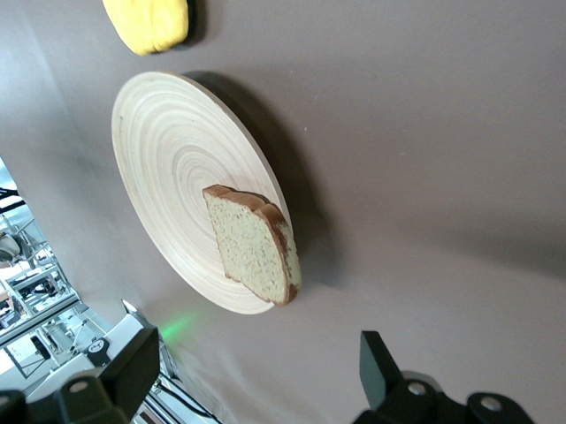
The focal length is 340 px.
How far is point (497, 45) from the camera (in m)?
0.185
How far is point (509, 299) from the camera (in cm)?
24.4
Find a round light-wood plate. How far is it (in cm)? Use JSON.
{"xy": [179, 141], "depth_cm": 39.0}
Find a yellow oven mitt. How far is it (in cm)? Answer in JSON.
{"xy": [150, 26], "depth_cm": 32.7}
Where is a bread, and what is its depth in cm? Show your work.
Position in the image: (252, 230)
Edge pixels: (241, 192), (271, 301)
Apparent span = √((271 - 241)² + (301 - 192)²) = 113 px
True span ≈ 11.0 cm
Distance = focal length · true span / apparent span = 340 · 11.0 / 113 = 33.1 cm
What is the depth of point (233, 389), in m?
0.704
